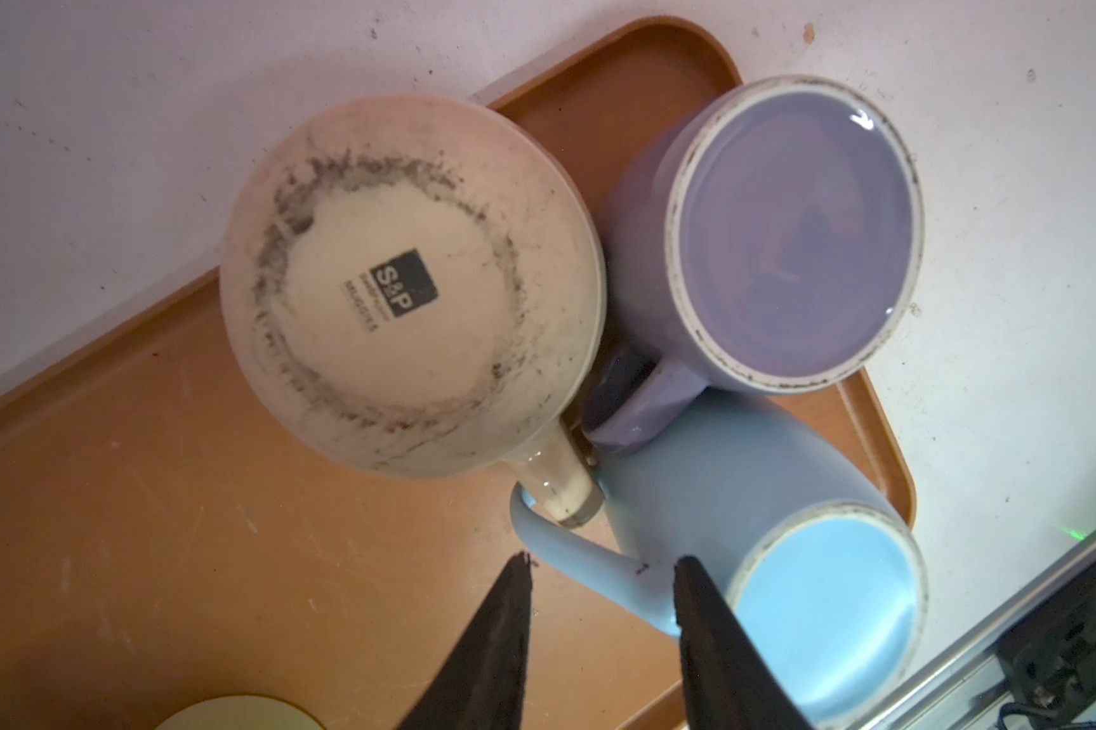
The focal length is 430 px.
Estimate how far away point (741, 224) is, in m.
0.106
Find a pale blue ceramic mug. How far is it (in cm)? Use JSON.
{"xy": [740, 493], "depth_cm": 10.8}
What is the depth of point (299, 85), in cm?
15.8
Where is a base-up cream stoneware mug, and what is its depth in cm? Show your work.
Pixel: (410, 274)
Opposite edges: (385, 472), (485, 109)
Size in pixels = √((485 - 385)² + (472 - 109)²) = 377 px
Real size ≈ 8.3 cm
Depth = focal length × real size / size in pixels = 430 × 8.3 / 377 = 9.5 cm
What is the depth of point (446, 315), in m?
0.092
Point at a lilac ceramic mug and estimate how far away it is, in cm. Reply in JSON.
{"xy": [761, 234], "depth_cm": 10.7}
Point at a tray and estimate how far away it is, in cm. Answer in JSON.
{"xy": [203, 564], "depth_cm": 17.0}
